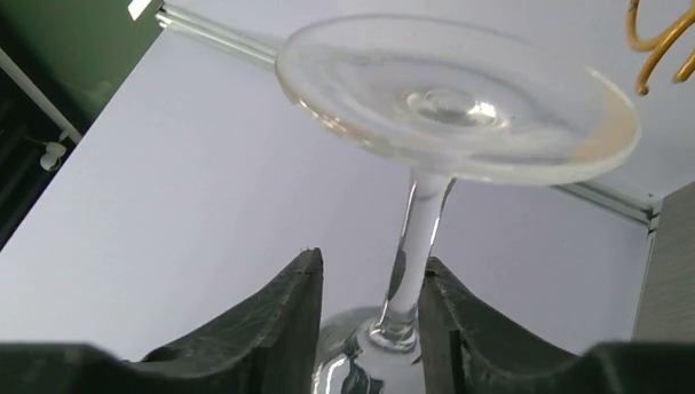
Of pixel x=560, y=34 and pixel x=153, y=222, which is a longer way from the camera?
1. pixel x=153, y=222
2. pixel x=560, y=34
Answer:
1
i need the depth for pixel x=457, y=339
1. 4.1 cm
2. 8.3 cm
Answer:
2
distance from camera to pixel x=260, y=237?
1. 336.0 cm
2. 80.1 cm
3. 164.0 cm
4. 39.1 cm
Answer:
2
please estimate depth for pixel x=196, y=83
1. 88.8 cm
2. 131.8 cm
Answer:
1
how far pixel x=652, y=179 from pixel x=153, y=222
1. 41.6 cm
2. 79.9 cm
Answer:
2
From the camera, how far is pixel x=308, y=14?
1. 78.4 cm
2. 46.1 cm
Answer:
1
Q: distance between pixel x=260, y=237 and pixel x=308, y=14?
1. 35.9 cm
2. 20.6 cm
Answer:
1
